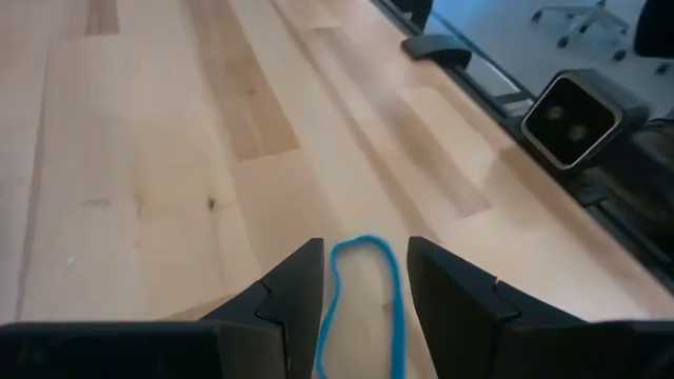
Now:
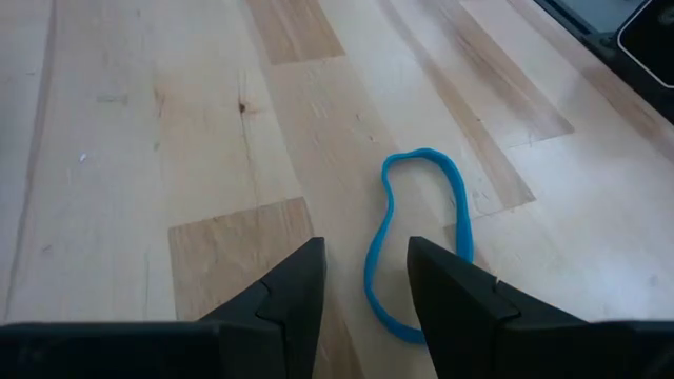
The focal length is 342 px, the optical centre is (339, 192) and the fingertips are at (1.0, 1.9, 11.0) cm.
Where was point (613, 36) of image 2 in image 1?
[519, 124]
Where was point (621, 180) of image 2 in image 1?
[532, 246]
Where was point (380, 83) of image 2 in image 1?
[331, 174]
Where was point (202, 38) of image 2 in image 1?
[176, 139]
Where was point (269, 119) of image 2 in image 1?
[234, 213]
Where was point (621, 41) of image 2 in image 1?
[527, 128]
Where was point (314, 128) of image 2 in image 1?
[273, 220]
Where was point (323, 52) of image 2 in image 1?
[282, 146]
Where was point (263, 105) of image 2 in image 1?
[230, 200]
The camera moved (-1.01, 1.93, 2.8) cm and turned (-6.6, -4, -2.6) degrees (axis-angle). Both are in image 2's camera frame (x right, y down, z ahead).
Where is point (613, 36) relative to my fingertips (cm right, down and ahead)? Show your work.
In image 1: (519, 124)
Lens distortion: small
Corrected for the turn = (519, 124) rotated by (6.6, 4, 2.6) degrees = (561, 88)
Shift in x = 561 − 613 = -52 px
Pixels from centre = 561 − 339 = 222 px
Depth = (focal length × move right − pixels from centre × move ahead) ÷ shift = (342 × (-1.01) − 222 × 2.8) ÷ (-52) = (-345.42 − 621.6) ÷ (-52) = -967.02 ÷ (-52) = 18.6 cm
Right of the camera ≈ 15.1 cm
Down from the camera ≈ -8.6 cm
Offset = (right, down, depth) − fingertips = (15.1, -8.6, 18.6) − (1.0, 1.9, 11.0) = (14.1, -10.5, 7.6) cm
Between the fingers? no
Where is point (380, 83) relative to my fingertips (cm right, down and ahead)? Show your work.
In image 1: (331, 174)
Lens distortion: small
Corrected for the turn = (331, 174) rotated by (6.6, 4, 2.6) degrees = (357, 134)
Shift in y = 134 − 83 = 51 px
Pixels from centre = 134 − 192 = -58 px
Depth = (focal length × move down − pixels from centre × move ahead) ÷ shift = (342 × 1.93 − (-58) × 2.8) ÷ 51 = (660.06 − (-162.4)) ÷ 51 = 822.46 ÷ 51 = 16.1 cm
Right of the camera = (x − centre x) × depth ÷ focal length = (380 − 339) × 16.1 ÷ 342 = 1.9 cm
Down from the camera = (y − centre y) × depth ÷ focal length = (83 − 192) × 16.1 ÷ 342 = -5.1 cm
Offset = (right, down, depth) − fingertips = (1.9, -5.1, 16.1) − (1.0, 1.9, 11.0) = (0.9, -7.0, 5.1) cm
Between the fingers? no
